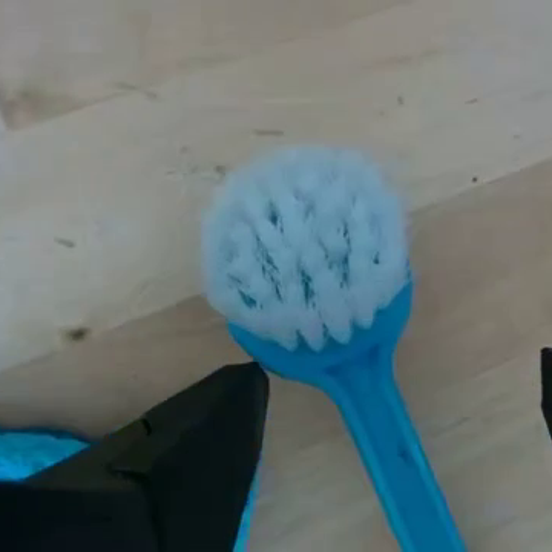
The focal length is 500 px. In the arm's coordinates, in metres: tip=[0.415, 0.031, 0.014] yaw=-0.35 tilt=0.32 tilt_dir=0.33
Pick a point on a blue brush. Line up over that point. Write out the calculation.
Blue brush: pixel (345, 345)
Where the gripper would land: (397, 367)
Gap right in the picture: about -0.015 m
Gap up in the picture: about 0.008 m
Picture right, in the arm's axes = (cos(yaw), sin(yaw)) = (cos(-0.35), sin(-0.35)) = (0.939, -0.343)
Picture up, in the arm's axes = (-sin(yaw), cos(yaw)) = (0.343, 0.939)
Move = gap right * picture right + gap up * picture up = -0.015 * (0.939, -0.343) + 0.008 * (0.343, 0.939) = (-0.011, 0.013) m
Target = tip + move = (0.415, 0.031) + (-0.011, 0.013) = (0.404, 0.044) m
Distance to move = sqrt((-0.011)^2 + 0.013^2) = 0.017 m
Lined up already (within 0.02 m)? 0.017 < 0.02, so yes
